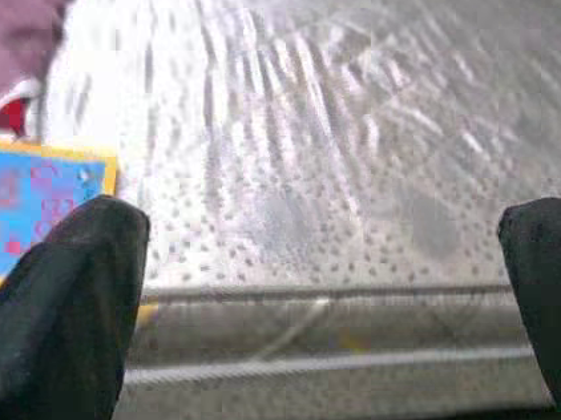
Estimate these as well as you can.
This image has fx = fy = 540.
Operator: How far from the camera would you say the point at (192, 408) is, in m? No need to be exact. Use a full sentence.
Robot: The depth of the point at (192, 408) is 0.50m.
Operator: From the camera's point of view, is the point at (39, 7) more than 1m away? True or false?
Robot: False
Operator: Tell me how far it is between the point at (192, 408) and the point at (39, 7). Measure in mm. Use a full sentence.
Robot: The segment joining the point at (192, 408) and the point at (39, 7) has a length of 504mm.
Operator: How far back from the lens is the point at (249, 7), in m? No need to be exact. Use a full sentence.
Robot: The camera sees the point at (249, 7) at a depth of 0.82m.
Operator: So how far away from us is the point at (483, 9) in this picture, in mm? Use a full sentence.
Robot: The distance between the lens and the point at (483, 9) is 995mm.
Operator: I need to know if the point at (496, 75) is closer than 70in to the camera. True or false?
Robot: True
